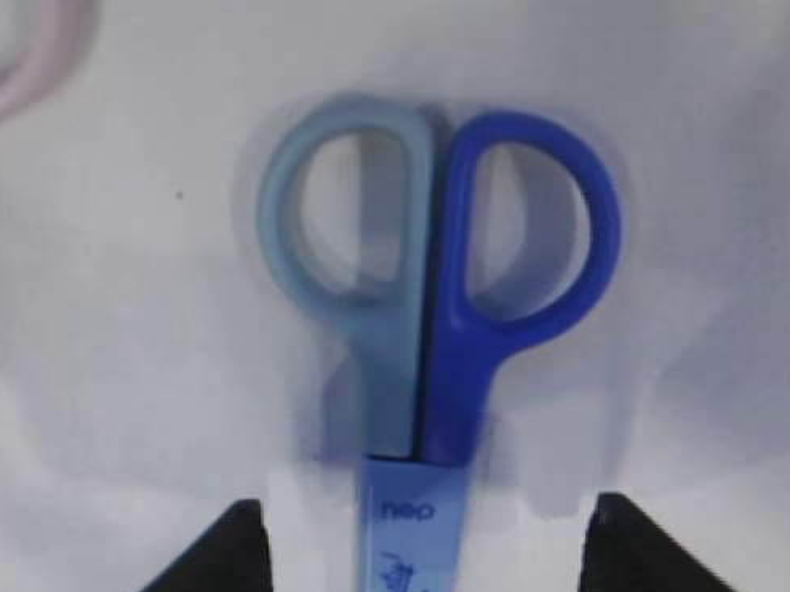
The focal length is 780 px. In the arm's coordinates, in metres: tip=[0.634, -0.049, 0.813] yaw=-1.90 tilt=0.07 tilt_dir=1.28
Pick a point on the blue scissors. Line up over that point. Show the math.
Blue scissors: pixel (427, 351)
Going straight down, the gripper lands at: (423, 492)
Offset right in the picture ≈ 0.000 m
Offset up in the picture ≈ 0.023 m
Picture right, in the arm's axes = (cos(yaw), sin(yaw)) = (cos(-1.90), sin(-1.90)) = (-0.323, -0.946)
Picture up, in the arm's axes = (-sin(yaw), cos(yaw)) = (0.946, -0.323)
Move = offset right * picture right + offset up * picture up = 0.000 * (-0.323, -0.946) + 0.023 * (0.946, -0.323) = (0.022, -0.007) m
New position = tip + move = (0.634, -0.049) + (0.022, -0.007) = (0.656, -0.056) m
Distance to move = sqrt(0.022^2 + (-0.007)^2) = 0.023 m
Lined up already (within 0.02 m)? 0.023 >= 0.02, so no
